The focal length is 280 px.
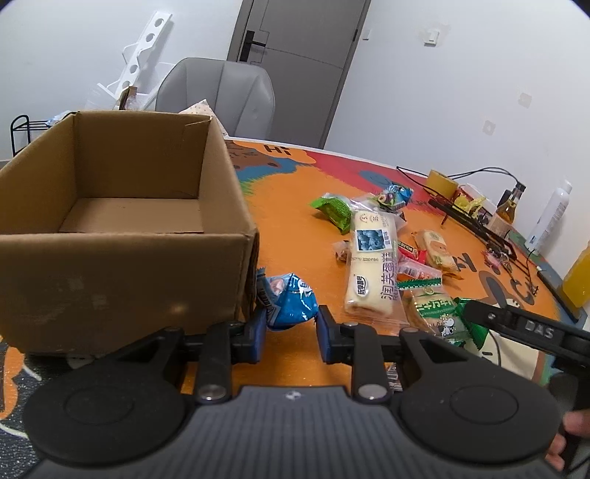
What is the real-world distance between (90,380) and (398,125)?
1557 millimetres

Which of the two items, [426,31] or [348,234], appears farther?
[426,31]

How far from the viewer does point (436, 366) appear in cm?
6.6

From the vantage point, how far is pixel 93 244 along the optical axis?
83 mm

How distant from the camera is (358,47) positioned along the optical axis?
5.308ft

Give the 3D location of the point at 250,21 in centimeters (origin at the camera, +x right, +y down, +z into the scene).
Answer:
(-27.8, -152.9, 138.7)

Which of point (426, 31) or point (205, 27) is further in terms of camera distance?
point (205, 27)

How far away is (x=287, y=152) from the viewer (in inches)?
21.21

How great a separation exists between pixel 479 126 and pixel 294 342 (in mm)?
1112

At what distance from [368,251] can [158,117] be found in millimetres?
239

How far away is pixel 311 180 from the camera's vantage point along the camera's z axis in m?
0.446

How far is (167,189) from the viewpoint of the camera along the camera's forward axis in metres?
0.268

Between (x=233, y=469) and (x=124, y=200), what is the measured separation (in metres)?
0.297

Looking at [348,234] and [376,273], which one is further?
[348,234]

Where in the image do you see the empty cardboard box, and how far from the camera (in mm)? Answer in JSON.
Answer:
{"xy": [122, 221], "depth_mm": 230}

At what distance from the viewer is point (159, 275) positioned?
0.099 meters

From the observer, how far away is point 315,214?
354mm

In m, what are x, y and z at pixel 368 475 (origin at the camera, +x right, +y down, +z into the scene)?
(0.013, 0.040, 0.034)

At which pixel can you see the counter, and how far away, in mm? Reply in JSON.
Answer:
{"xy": [295, 236], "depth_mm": 302}
